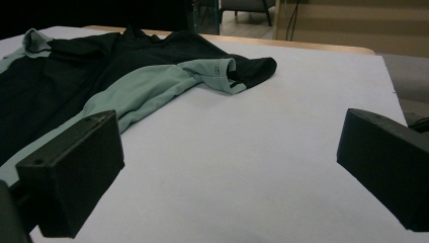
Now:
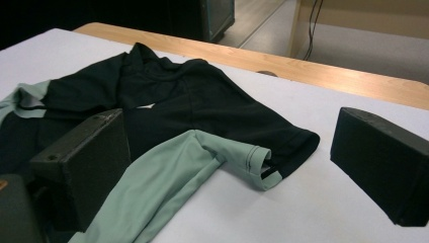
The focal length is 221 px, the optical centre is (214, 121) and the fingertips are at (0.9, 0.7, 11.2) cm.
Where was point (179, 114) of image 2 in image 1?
[164, 55]
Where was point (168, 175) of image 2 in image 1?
[153, 83]
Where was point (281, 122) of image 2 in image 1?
[248, 60]
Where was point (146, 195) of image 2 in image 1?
[133, 92]
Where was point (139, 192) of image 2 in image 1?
[128, 91]
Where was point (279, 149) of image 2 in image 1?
[244, 72]
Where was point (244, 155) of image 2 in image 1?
[213, 63]
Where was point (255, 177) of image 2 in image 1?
[222, 79]
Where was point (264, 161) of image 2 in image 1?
[229, 69]
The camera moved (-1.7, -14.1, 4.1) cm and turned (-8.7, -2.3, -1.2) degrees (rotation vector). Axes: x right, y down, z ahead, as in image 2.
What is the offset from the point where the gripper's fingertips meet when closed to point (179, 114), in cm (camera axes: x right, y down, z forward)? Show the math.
Match in image 1: (164, 55)
Lens distortion: small
Corrected for the turn = (164, 55) rotated by (8.7, 2.3, 1.2) degrees = (172, 16)
Parallax in y = 16 - 114 = -98 px
Pixels from centre = 16 - 121 = -105 px
Depth = (focal length * move down - pixels from centre * move ahead) / parallax = (221 * (-14.1) - (-105) * 4.1) / (-98) = (-3116.1 - (-430.5)) / (-98) = -2685.6 / (-98) = 27.4 cm
Right of the camera = (x - centre x) * depth / focal length = (179 - 214) * 27.4 / 221 = -4.3 cm
Down from the camera = (y - centre y) * depth / focal length = (114 - 121) * 27.4 / 221 = -0.9 cm
Offset = (right, down, depth) - fingertips = (-4.3, -0.9, 27.4) - (0.9, 0.7, 11.2) = (-5.2, -1.6, 16.2) cm
If I closed now, would that point be between the fingertips? no
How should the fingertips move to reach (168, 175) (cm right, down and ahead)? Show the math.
Match in image 1: (153, 83)
Lens distortion: small
Corrected for the turn = (153, 83) rotated by (8.7, 2.3, 1.2) degrees = (161, 47)
Parallax in y = 47 - 175 = -128 px
Pixels from centre = 47 - 121 = -74 px
Depth = (focal length * move down - pixels from centre * move ahead) / parallax = (221 * (-14.1) - (-74) * 4.1) / (-128) = (-3116.1 - (-303.4)) / (-128) = -2812.7 / (-128) = 22.0 cm
Right of the camera = (x - centre x) * depth / focal length = (168 - 214) * 22.0 / 221 = -4.6 cm
Down from the camera = (y - centre y) * depth / focal length = (175 - 121) * 22.0 / 221 = 5.4 cm
Offset = (right, down, depth) - fingertips = (-4.6, 5.4, 22.0) - (0.9, 0.7, 11.2) = (-5.5, 4.7, 10.8) cm
If I closed now, would that point be between the fingertips? no
